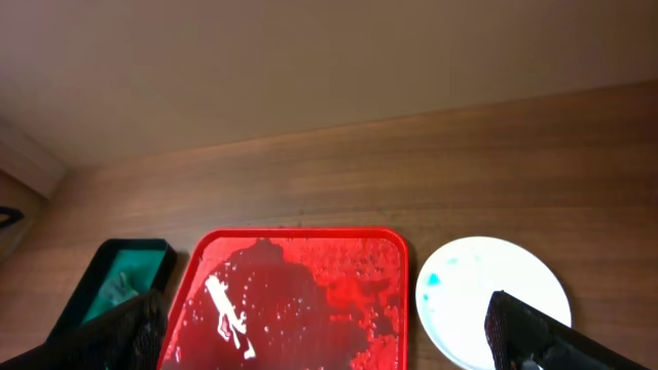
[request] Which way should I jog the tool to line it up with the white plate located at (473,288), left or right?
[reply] right
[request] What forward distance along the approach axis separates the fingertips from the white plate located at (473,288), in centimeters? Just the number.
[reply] 29.6
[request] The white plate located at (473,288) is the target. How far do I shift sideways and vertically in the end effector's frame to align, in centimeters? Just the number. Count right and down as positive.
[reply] (20.7, 25.9)
